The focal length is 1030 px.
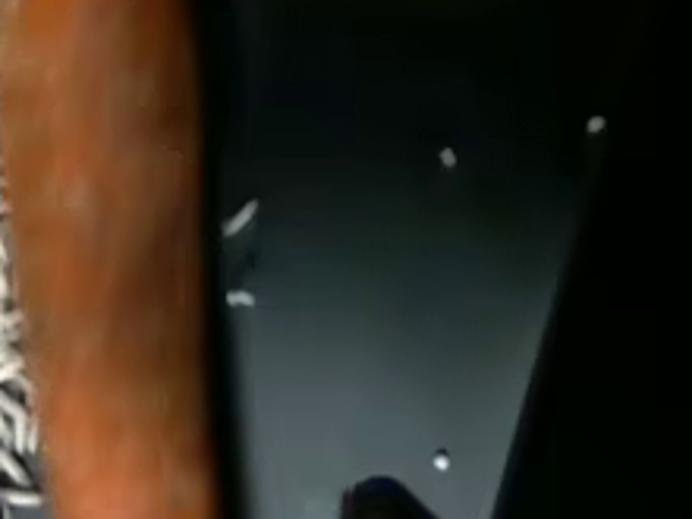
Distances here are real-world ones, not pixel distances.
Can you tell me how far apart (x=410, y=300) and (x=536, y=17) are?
0.042m

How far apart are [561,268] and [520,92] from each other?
0.025 metres

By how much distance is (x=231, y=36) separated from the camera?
140mm

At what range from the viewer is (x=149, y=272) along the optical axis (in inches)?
4.98

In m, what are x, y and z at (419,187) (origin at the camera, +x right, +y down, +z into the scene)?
(0.010, -0.010, 0.145)

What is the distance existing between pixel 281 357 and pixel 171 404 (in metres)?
0.021

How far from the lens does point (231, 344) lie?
14.9 cm

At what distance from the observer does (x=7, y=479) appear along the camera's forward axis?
15.1 centimetres

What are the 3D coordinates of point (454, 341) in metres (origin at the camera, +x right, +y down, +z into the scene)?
(0.014, 0.011, 0.150)

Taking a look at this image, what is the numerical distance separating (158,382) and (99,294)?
1.5cm

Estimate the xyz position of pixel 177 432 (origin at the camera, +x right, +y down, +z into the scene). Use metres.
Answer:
(-0.023, 0.023, 0.136)

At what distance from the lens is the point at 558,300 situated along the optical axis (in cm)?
14.9

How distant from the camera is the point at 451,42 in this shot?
141mm

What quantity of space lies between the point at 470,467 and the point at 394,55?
5.9 centimetres

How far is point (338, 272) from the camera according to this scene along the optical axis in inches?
5.80

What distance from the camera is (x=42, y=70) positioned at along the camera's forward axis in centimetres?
11.5

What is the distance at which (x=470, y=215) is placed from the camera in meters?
0.146
